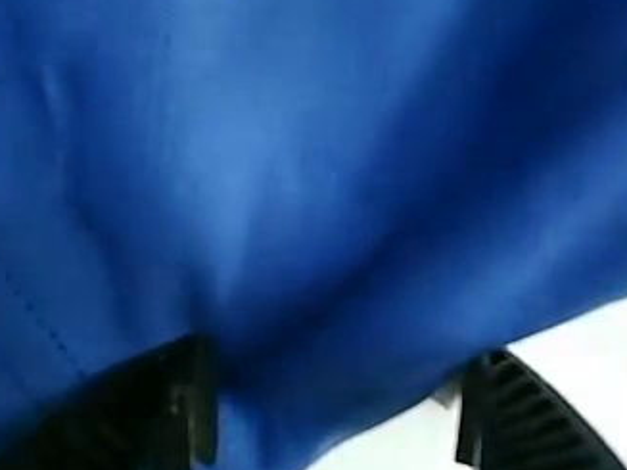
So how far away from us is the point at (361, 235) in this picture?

Approximately 12.4 cm.

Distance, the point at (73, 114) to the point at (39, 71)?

About 0.7 cm.

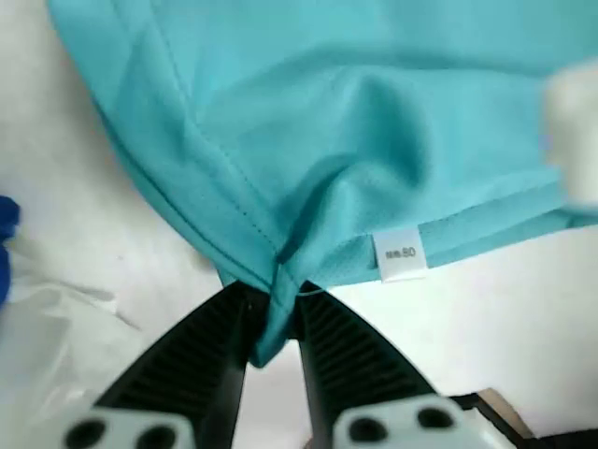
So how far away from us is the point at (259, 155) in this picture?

Approximately 13.6 cm.

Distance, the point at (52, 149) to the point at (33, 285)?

About 4.8 cm.

